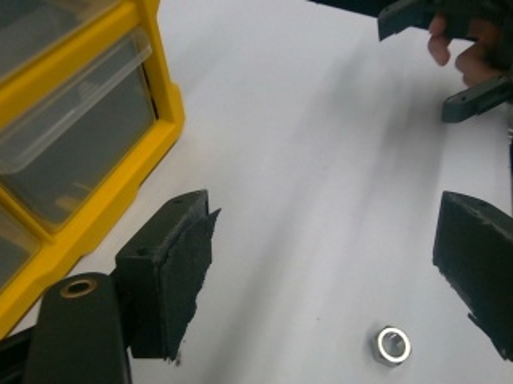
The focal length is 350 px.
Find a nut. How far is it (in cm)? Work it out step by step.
Location: (391, 344)
Endpoints: (377, 361), (405, 334)
Size in the image = √((405 − 377)² + (361 − 334)²) = 39 px
True size ≈ 2.4 cm
Depth = focal length × true size ÷ size in the image = 350 × 2.4 ÷ 39 = 21.5 cm
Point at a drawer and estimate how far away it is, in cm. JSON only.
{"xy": [69, 164], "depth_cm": 20.7}
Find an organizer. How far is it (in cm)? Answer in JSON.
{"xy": [69, 116], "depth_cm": 17.9}
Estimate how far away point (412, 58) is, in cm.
40.7
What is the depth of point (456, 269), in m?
0.091
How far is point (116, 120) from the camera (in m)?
0.233
